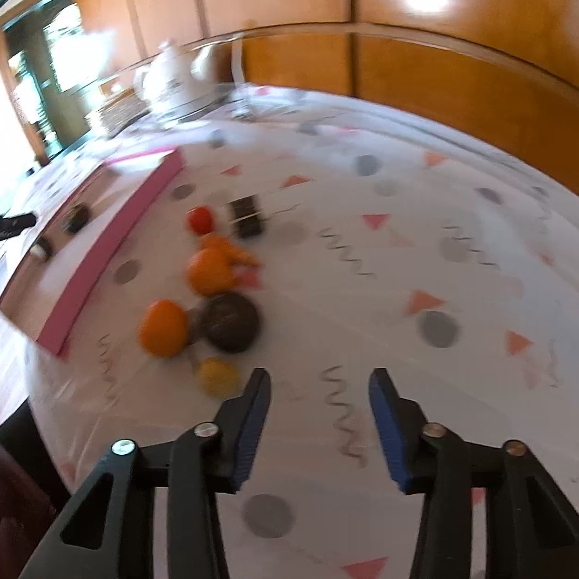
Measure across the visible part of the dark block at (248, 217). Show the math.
Real span ≈ 2.5 cm
Endpoints: (232, 221), (261, 214)
Apparent span = √((261 − 232)² + (221 − 214)²) = 30 px
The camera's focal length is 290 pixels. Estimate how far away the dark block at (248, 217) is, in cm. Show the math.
Distance = focal length × real span / apparent span = 290 × 2.5 / 30 = 24.2 cm
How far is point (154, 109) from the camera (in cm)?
41.5
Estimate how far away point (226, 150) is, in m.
0.338
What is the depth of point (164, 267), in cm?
23.3
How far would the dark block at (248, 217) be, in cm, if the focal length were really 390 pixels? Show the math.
Distance = focal length × real span / apparent span = 390 × 2.5 / 30 = 32.5 cm
